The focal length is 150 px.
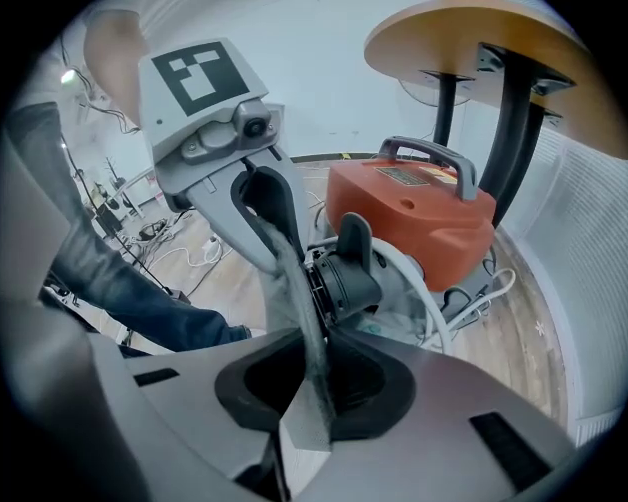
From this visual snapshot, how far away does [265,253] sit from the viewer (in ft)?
0.390

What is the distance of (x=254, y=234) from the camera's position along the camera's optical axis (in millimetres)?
114

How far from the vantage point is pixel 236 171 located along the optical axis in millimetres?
105

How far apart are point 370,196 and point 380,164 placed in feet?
0.346

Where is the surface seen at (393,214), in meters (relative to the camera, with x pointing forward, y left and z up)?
(0.103, -0.059, 0.028)

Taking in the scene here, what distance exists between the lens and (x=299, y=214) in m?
0.137

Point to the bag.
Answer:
(296, 297)

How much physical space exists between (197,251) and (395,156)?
41.79 inches

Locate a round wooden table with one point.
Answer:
(465, 37)

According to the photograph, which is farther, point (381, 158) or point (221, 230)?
point (381, 158)

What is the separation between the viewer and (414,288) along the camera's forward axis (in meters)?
0.092

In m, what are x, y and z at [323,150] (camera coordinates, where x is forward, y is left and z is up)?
(1.645, -0.110, 1.229)

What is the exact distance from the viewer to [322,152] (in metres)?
1.666

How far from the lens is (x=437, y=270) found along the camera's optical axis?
0.113 metres

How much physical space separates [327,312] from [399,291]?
6.8cm

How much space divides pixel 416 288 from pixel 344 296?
0.053m

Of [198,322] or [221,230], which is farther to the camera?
[198,322]

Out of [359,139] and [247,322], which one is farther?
[359,139]

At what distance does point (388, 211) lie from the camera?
4.14 inches
